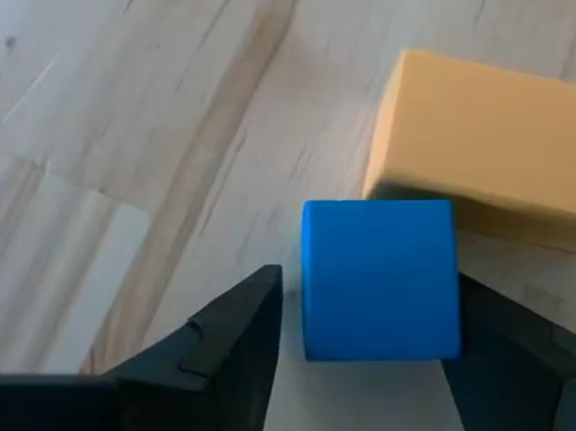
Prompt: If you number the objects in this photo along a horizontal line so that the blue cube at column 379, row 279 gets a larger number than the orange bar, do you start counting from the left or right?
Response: right

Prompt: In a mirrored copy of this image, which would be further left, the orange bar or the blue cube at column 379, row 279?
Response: the orange bar

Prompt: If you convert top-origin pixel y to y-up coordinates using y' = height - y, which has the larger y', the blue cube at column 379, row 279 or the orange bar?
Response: the orange bar

